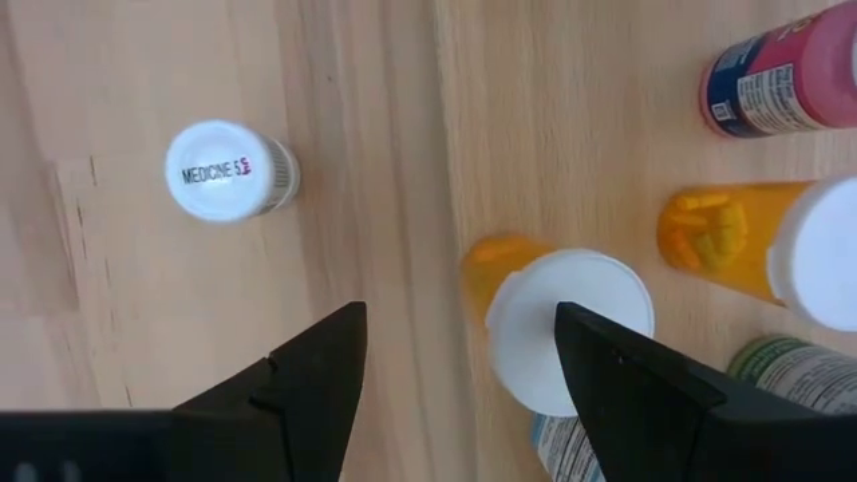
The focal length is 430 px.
Input: Can you confirm the jaws are lined up with the pink bottle located at [775, 74] to within 5 cm? Reply YES or NO.
Output: NO
Input: How far left/right must the TCP travel to sit in line with the orange bottle located at [534, 332]?
Output: Right 1.7 cm
Input: What is the forward (approach-axis) distance from the jaw tips to the pink bottle located at [775, 74]?
Output: Approx. 5.5 cm
